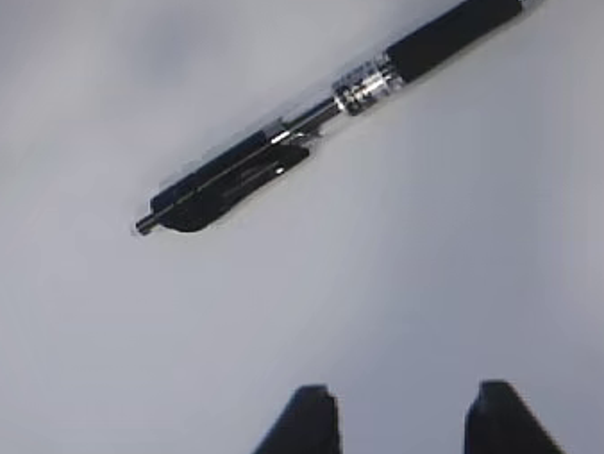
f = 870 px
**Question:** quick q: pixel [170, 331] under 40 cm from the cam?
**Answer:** Yep

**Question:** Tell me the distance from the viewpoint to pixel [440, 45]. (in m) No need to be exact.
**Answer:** 0.24 m

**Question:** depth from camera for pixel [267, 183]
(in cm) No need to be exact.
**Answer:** 26 cm

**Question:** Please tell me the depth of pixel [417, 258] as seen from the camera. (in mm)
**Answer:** 262 mm

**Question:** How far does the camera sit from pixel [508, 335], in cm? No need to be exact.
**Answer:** 26 cm

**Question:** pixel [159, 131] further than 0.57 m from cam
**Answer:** Nope

